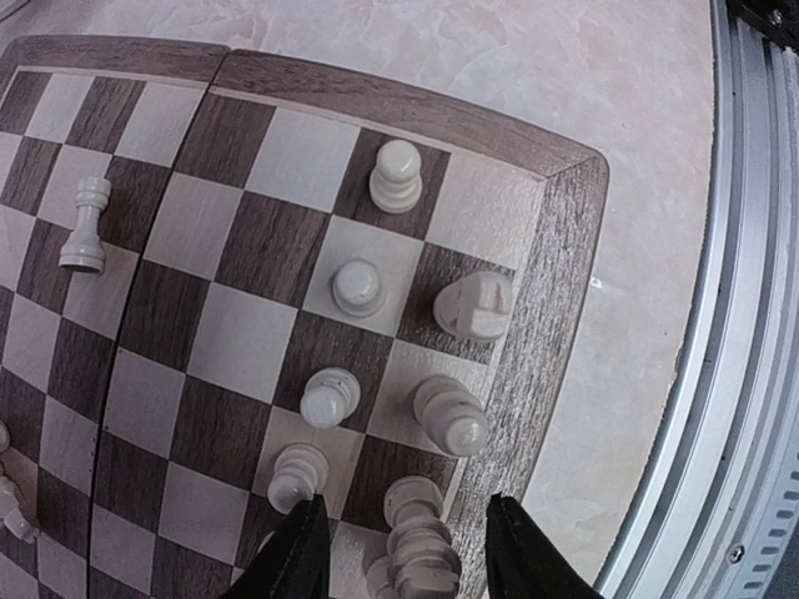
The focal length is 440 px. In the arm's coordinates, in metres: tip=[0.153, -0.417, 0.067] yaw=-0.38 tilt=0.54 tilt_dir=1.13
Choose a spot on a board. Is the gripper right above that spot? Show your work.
Board: at (154, 374)
Where the gripper would land: (406, 518)
Error right in the image: about -0.080 m
Error up in the image: about 0.030 m
Image right, in the arm's axes = (cos(yaw), sin(yaw)) = (cos(-0.38), sin(-0.38)) = (0.929, -0.371)
Image up, in the arm's axes = (-sin(yaw), cos(yaw)) = (0.371, 0.929)
Move = error right * image right + error up * image up = -0.080 * (0.929, -0.371) + 0.030 * (0.371, 0.929) = (-0.063, 0.058) m
Target = tip + move = (0.153, -0.417) + (-0.063, 0.058) = (0.090, -0.359) m
Length of the move = sqrt((-0.063)^2 + 0.058^2) = 0.086 m
Lined up (within 0.02 m)? 0.086 >= 0.02, so no
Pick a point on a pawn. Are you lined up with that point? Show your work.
Pawn: at (395, 181)
Where the gripper would land: (406, 518)
Error right in the image: about -0.001 m
Error up in the image: about 0.083 m
Image right, in the arm's axes = (cos(yaw), sin(yaw)) = (cos(-0.38), sin(-0.38)) = (0.929, -0.371)
Image up, in the arm's axes = (-sin(yaw), cos(yaw)) = (0.371, 0.929)
Move = error right * image right + error up * image up = -0.001 * (0.929, -0.371) + 0.083 * (0.371, 0.929) = (0.030, 0.077) m
Target = tip + move = (0.153, -0.417) + (0.030, 0.077) = (0.183, -0.340) m
Length of the move = sqrt(0.030^2 + 0.077^2) = 0.083 m
Lined up (within 0.02 m)? 0.083 >= 0.02, so no
